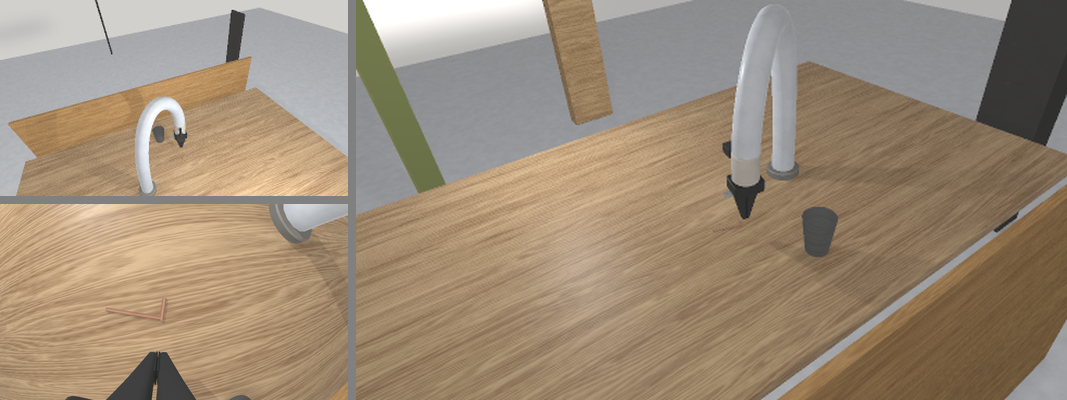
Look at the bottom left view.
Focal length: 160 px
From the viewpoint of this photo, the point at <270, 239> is 7 in away.
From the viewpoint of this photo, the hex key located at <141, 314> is 7 in away.
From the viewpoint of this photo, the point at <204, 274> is 7 in away.
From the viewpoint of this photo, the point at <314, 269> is 8 in away.
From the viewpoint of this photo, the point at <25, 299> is 7 in away.
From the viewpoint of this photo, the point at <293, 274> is 8 in away.
